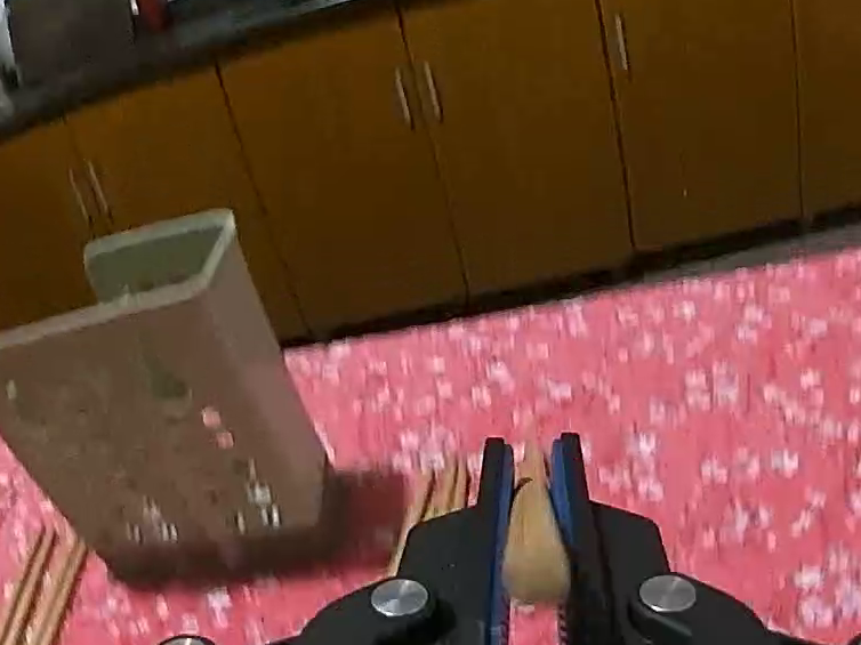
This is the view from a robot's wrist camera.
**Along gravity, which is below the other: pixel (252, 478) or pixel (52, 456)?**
pixel (252, 478)

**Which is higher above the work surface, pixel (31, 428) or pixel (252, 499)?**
pixel (31, 428)

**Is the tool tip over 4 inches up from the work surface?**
yes

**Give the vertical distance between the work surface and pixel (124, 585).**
approx. 0.0 inches

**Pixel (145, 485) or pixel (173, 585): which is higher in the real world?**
pixel (145, 485)

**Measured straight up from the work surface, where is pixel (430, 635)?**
approx. 6.3 inches

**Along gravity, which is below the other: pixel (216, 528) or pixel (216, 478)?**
pixel (216, 528)

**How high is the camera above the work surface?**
approx. 8.8 inches

